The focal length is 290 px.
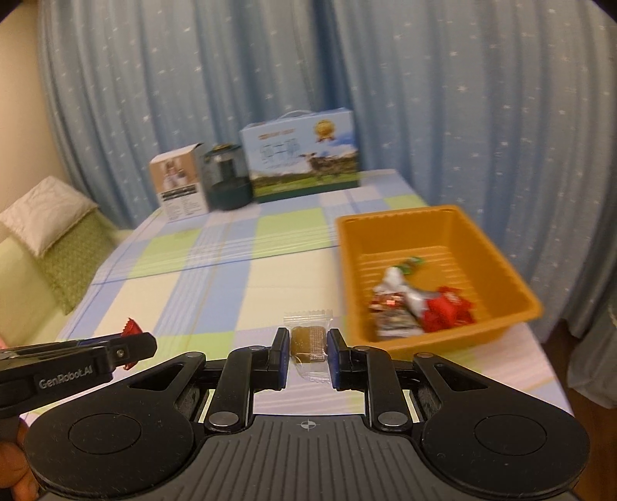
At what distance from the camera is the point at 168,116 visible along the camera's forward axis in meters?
0.949

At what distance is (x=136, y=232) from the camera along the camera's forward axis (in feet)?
2.481

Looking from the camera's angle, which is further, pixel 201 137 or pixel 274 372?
pixel 201 137

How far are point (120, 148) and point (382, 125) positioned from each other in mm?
1187

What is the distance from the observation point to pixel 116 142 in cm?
108.6

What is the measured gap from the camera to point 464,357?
0.285 meters

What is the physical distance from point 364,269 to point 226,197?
44.5 cm

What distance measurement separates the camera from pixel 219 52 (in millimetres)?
746

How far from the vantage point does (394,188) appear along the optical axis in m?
0.697

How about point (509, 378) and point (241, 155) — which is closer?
point (509, 378)

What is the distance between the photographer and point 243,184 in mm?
720

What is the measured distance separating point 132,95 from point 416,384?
53.51 inches

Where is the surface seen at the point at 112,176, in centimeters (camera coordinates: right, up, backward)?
(-103.5, 47.9, -122.6)

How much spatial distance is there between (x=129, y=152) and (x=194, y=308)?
1145 millimetres

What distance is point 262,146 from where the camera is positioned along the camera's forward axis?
665mm

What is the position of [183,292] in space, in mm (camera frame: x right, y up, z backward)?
(-218, -46, -479)

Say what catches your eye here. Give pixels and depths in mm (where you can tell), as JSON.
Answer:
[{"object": "clear wrapper", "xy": [309, 343]}, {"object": "orange tray", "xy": [476, 257], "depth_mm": 367}]

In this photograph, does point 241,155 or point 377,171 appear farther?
point 377,171
